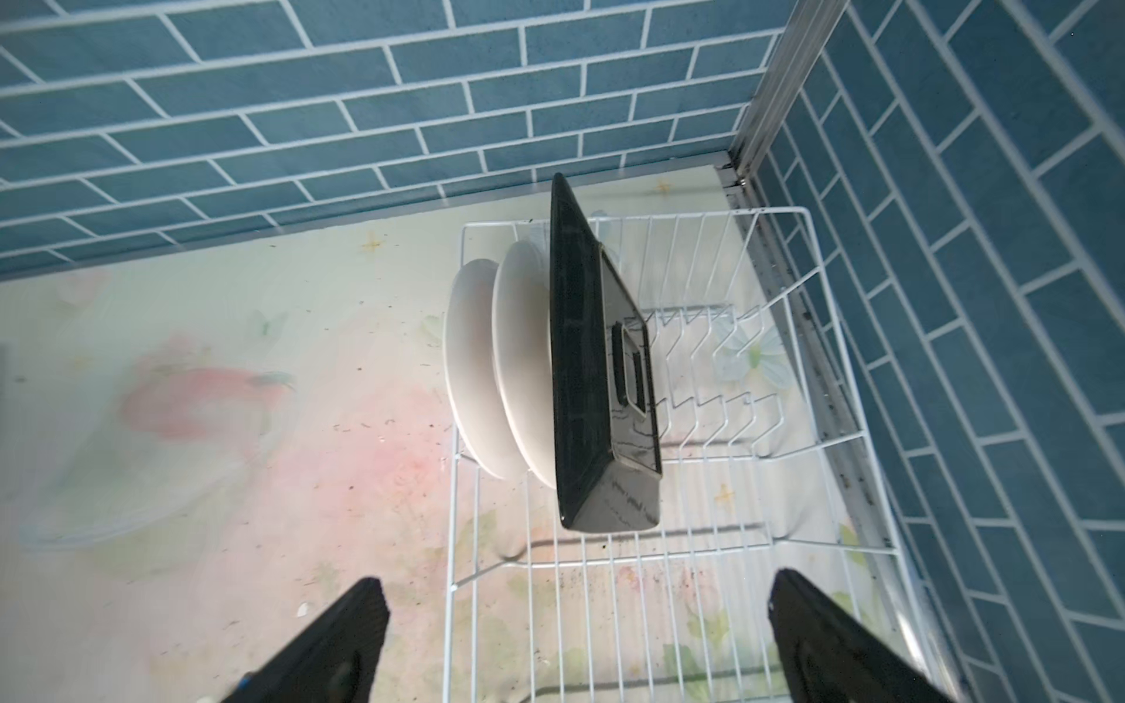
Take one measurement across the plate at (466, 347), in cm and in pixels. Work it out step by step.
True size ≈ 15.5 cm
Opposite edges: (463, 266), (494, 475)
Size in pixels = √((494 − 463)² + (475 − 266)²) = 211 px
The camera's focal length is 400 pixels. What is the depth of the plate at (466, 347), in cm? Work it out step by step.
Distance = focal length × true size ÷ size in pixels = 400 × 15.5 ÷ 211 = 29.4 cm
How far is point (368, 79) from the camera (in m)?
0.385
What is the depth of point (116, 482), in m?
0.404
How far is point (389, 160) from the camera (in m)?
0.470
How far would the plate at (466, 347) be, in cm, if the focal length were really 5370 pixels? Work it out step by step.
Distance = focal length × true size ÷ size in pixels = 5370 × 15.5 ÷ 211 = 394.5 cm
